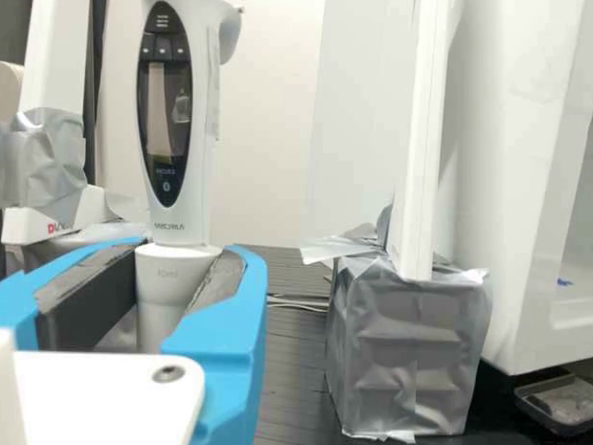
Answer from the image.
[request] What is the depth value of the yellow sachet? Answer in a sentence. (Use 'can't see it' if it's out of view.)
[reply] can't see it
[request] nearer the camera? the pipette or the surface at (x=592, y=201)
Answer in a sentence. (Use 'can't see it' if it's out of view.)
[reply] In this photo, of the pipette and the surface at (x=592, y=201), the one closer to the camera is the pipette.
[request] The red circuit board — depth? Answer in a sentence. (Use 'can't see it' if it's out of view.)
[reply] can't see it
